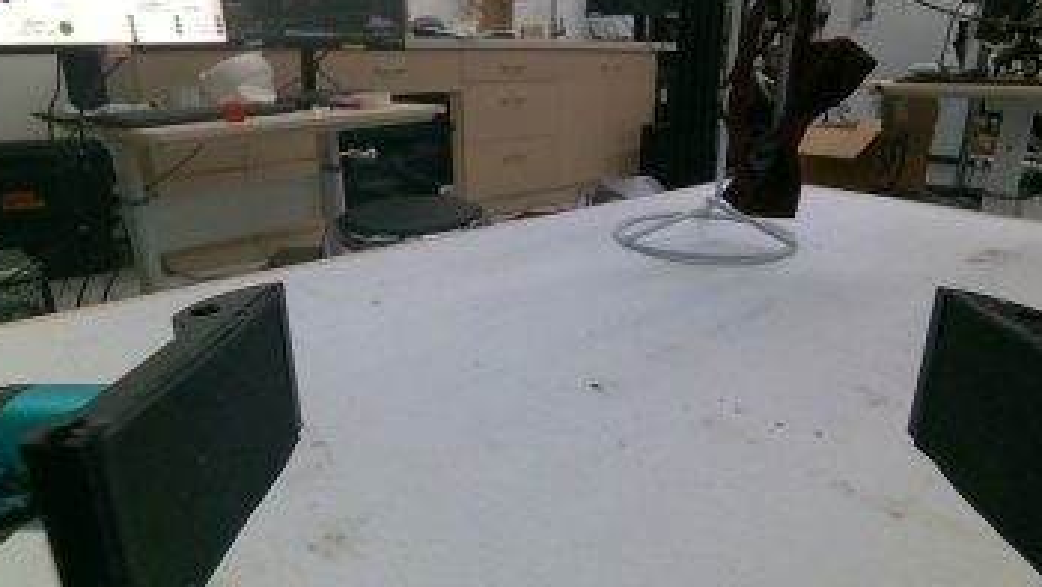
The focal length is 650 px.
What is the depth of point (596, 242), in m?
0.497
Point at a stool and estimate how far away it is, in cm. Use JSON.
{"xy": [388, 221], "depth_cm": 135.1}
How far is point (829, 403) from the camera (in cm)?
26.8
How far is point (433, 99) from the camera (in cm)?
288.6
